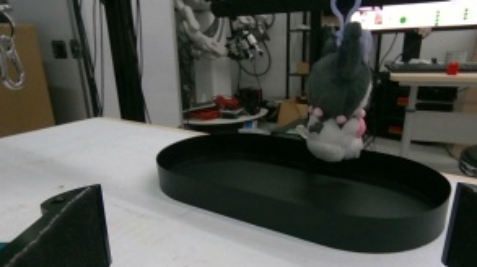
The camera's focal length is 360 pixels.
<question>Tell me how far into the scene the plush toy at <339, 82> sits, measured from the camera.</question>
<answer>0.316m</answer>
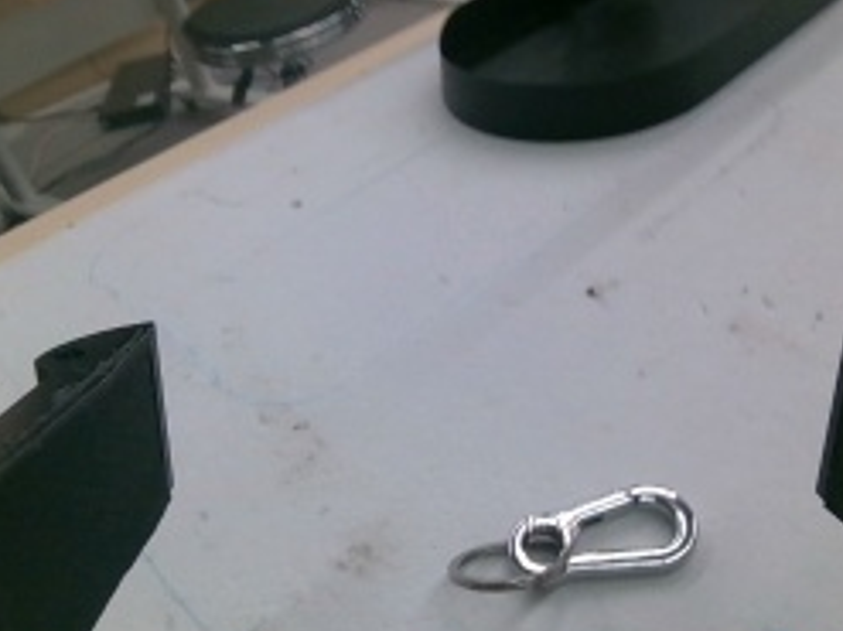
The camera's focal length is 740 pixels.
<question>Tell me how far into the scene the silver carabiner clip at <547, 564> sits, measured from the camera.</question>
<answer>0.189m</answer>
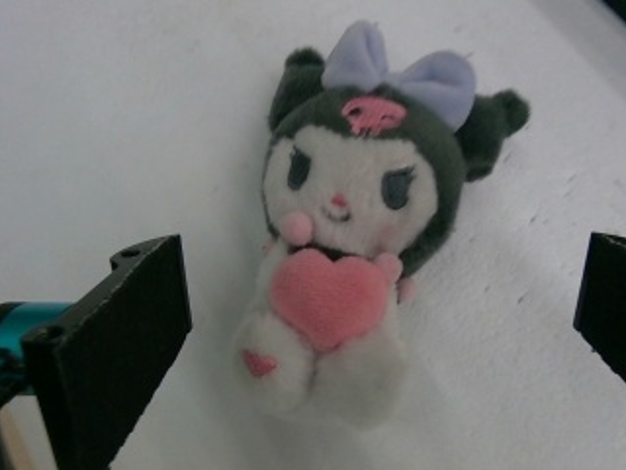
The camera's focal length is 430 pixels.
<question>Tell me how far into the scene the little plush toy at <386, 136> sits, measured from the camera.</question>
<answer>0.121m</answer>
